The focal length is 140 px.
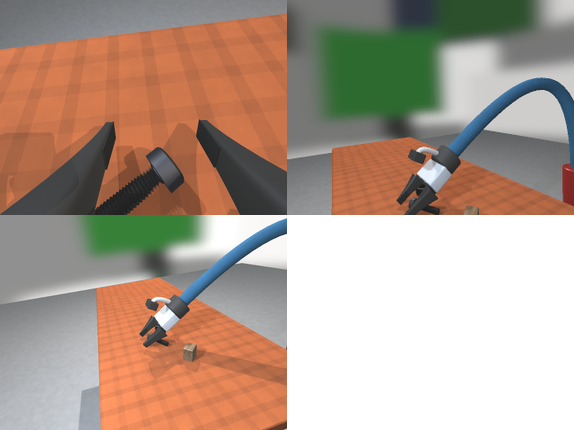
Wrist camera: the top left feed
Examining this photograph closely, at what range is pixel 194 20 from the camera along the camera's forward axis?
158.0 cm

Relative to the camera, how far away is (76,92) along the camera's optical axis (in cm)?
15.8

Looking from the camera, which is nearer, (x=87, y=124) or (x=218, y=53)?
(x=87, y=124)

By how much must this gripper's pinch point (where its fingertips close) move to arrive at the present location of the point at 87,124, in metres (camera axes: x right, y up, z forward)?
(-0.069, 0.001, 0.020)

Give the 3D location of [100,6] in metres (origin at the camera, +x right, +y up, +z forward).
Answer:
(-0.600, 1.408, 1.881)

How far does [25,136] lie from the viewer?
0.138 m

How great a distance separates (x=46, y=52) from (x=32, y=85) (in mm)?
58

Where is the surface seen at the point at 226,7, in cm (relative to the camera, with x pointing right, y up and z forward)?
(101.0, 121.1, 164.6)

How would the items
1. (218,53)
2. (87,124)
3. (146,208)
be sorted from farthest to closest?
(218,53)
(87,124)
(146,208)

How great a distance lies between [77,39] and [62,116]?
1782 millimetres

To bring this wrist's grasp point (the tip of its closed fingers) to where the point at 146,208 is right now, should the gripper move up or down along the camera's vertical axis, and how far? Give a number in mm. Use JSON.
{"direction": "down", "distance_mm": 58}

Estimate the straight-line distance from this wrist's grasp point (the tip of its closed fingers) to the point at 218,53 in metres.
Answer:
0.131

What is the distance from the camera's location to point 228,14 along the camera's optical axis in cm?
158.3

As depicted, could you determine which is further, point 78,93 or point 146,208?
point 78,93

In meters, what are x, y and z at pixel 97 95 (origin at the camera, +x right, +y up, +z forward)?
(-0.053, 0.013, 0.154)

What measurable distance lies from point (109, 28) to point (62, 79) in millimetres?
1744

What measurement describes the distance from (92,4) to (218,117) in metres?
2.449

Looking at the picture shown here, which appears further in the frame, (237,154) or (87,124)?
(87,124)

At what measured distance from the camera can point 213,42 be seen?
0.179 metres

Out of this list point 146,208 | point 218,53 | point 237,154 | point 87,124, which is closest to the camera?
point 237,154

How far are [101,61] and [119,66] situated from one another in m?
0.027

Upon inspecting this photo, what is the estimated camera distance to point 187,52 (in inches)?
6.90

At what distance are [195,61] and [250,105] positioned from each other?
0.077m

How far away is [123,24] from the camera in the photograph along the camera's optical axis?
5.398ft

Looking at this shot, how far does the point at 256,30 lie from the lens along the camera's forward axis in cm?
18.4

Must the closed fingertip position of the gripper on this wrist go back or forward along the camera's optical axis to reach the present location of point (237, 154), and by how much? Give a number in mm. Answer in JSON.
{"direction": "back", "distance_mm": 45}

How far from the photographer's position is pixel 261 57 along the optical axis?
162 mm
